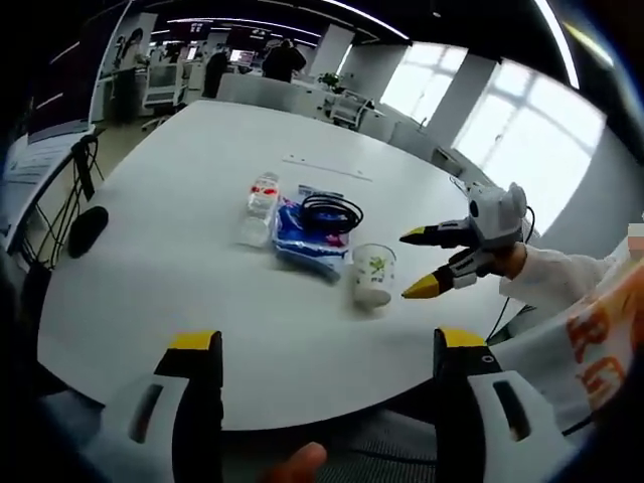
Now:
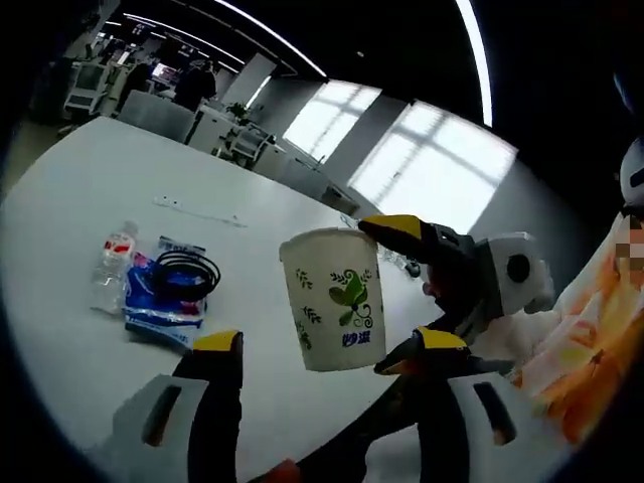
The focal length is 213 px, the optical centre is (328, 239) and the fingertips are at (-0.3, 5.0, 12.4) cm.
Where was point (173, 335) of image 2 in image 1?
[324, 262]
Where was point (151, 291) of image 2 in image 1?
[300, 226]
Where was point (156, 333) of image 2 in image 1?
[310, 260]
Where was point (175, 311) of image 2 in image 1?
[322, 243]
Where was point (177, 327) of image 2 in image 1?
[325, 257]
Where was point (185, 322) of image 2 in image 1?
[332, 252]
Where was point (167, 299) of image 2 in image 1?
[314, 234]
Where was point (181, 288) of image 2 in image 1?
[328, 223]
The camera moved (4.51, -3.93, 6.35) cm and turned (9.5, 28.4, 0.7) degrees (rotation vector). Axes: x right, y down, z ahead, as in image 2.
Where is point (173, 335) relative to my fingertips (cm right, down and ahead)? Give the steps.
Match in image 1: (324, 262)
Lens distortion: too large to triangulate
Depth ≈ 19.9 cm
Right of the camera ≈ -19.9 cm
Down from the camera ≈ 12.4 cm
From the fingertips = (right, down, depth) − fingertips = (-19.9, 12.4, 19.9) − (-0.3, 5.0, 12.4) = (-19.6, 7.4, 7.5) cm
If I closed now, would that point be between the fingertips? no
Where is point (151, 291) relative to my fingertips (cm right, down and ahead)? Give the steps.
Match in image 1: (300, 226)
Lens distortion: too large to triangulate
Depth ≈ 21.2 cm
Right of the camera ≈ -24.5 cm
Down from the camera ≈ 7.2 cm
From the fingertips = (right, down, depth) − fingertips = (-24.5, 7.2, 21.2) − (-0.3, 5.0, 12.4) = (-24.2, 2.2, 8.8) cm
If I closed now, would that point be between the fingertips? no
